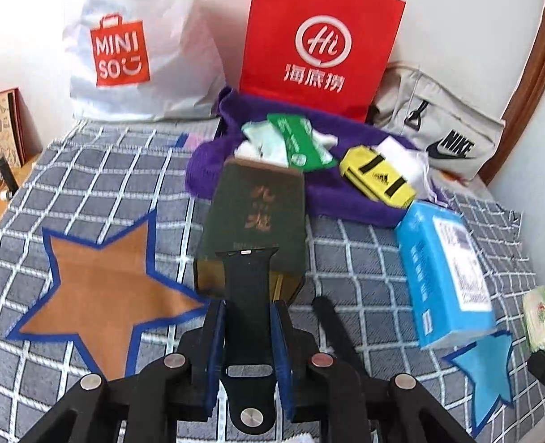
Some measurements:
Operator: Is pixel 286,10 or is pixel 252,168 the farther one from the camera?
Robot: Pixel 286,10.
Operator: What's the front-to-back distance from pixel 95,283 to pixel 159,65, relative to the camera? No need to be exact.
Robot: 8 cm.
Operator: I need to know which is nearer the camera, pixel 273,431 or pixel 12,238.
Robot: Pixel 273,431.
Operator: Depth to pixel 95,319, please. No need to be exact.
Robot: 18 cm.
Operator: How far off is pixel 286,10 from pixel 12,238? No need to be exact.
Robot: 45 cm.
